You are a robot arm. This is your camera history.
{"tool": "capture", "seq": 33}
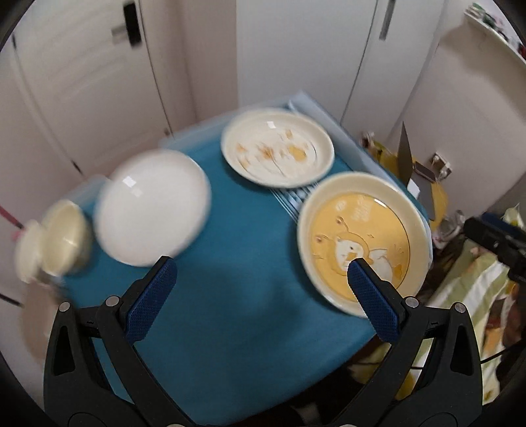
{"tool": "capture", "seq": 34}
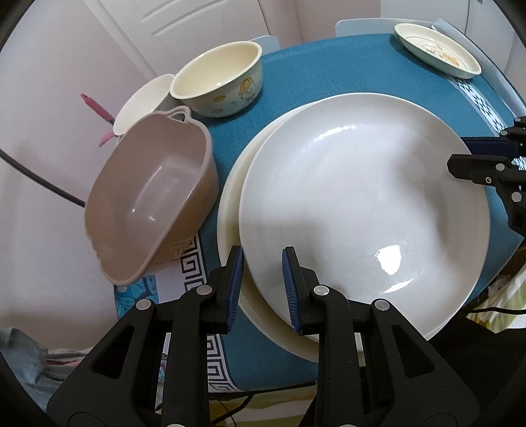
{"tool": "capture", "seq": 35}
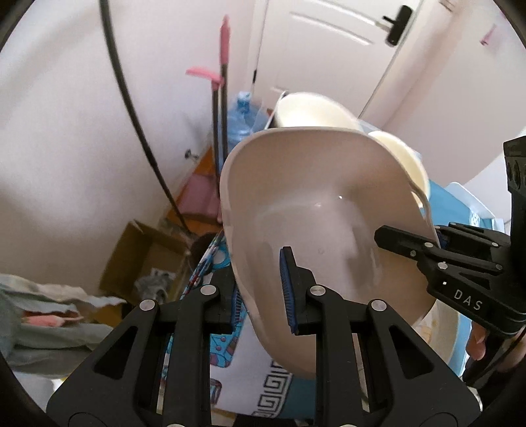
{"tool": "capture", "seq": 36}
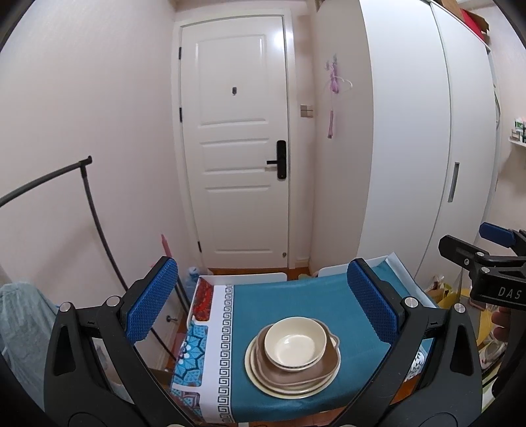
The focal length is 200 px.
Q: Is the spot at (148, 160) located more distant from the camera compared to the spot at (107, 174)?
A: yes
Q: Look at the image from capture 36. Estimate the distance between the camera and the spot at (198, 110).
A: 115.7 centimeters
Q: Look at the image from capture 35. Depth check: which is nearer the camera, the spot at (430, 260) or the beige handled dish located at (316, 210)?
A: the spot at (430, 260)
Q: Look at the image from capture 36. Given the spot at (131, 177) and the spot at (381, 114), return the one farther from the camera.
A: the spot at (131, 177)
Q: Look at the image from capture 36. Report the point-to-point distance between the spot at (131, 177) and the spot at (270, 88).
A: 98.2 centimeters
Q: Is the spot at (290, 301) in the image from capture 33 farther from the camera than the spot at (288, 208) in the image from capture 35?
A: yes
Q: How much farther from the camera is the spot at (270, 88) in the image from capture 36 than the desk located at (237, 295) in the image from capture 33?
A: 90.7 centimeters
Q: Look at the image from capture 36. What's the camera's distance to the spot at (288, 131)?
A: 124.3 centimeters
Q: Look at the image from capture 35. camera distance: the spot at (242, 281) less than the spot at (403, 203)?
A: yes
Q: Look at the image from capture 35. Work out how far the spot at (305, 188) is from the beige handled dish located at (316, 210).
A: 2.2 centimeters
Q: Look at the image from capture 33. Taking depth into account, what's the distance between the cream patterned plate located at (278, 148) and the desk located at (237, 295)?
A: 23.6 centimeters
